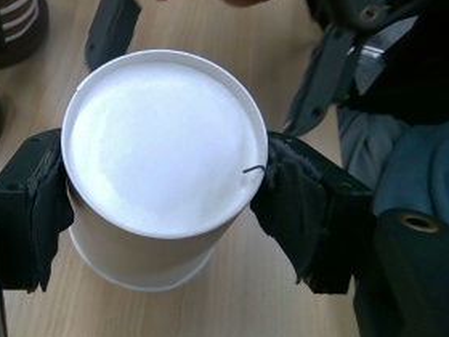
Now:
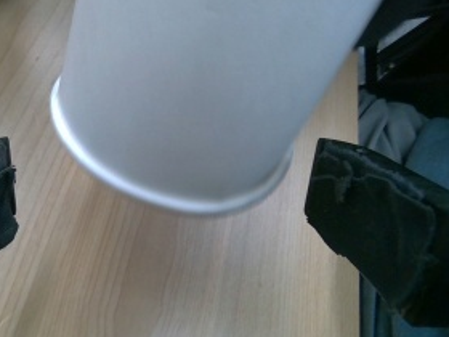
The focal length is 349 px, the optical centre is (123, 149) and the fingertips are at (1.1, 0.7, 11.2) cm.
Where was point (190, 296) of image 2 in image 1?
[203, 310]
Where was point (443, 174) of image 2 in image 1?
[410, 182]
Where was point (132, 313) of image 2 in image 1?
[156, 329]
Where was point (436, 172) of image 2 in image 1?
[404, 180]
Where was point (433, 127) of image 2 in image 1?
[408, 136]
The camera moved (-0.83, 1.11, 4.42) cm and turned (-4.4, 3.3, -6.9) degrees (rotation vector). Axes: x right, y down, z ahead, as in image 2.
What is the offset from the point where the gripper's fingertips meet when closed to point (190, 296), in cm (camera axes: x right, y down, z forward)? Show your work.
Match in image 1: (203, 310)
Lens distortion: small
Corrected for the turn = (203, 310) rotated by (4.4, -3.3, 6.9) degrees = (162, 284)
Disparity in x = 162 - 190 = -28 px
Pixels from centre = 162 - 123 = 39 px
Depth = (focal length × move right - pixels from centre × move ahead) / disparity = (349 × (-0.83) - 39 × 4.42) / (-28) = (-289.67 - 172.38) / (-28) = -462.05 / (-28) = 16.5 cm
Right of the camera = (x - centre x) × depth / focal length = (190 - 123) × 16.5 / 349 = 3.2 cm
Down from the camera = (y - centre y) × depth / focal length = (296 - 149) × 16.5 / 349 = 6.9 cm
Offset = (right, down, depth) - fingertips = (3.2, 6.9, 16.5) - (1.1, 0.7, 11.2) = (2.1, 6.2, 5.3) cm
Between the fingers? no
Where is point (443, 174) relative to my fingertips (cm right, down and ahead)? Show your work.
Match in image 1: (410, 182)
Lens distortion: small
Corrected for the turn = (410, 182) rotated by (4.4, -3.3, 6.9) degrees = (372, 186)
Disparity in x = 372 - 443 = -71 px
Pixels from centre = 372 - 123 = 249 px
Depth = (focal length × move right - pixels from centre × move ahead) / disparity = (349 × (-0.83) - 249 × 4.42) / (-71) = (-289.67 - 1100.58) / (-71) = -1390.25 / (-71) = 19.6 cm
Right of the camera ≈ 18.2 cm
Down from the camera ≈ 1.4 cm
Offset = (right, down, depth) - fingertips = (18.2, 1.4, 19.6) - (1.1, 0.7, 11.2) = (17.1, 0.7, 8.4) cm
Between the fingers? no
